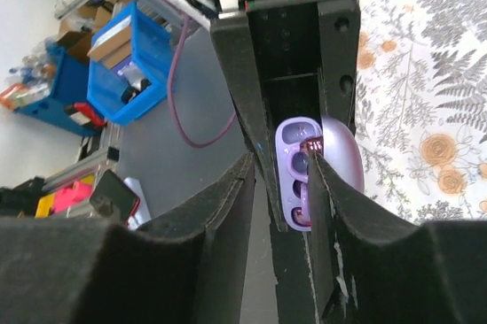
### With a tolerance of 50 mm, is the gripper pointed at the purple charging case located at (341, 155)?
yes

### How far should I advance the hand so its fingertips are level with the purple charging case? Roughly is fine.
Around 13 mm to go.

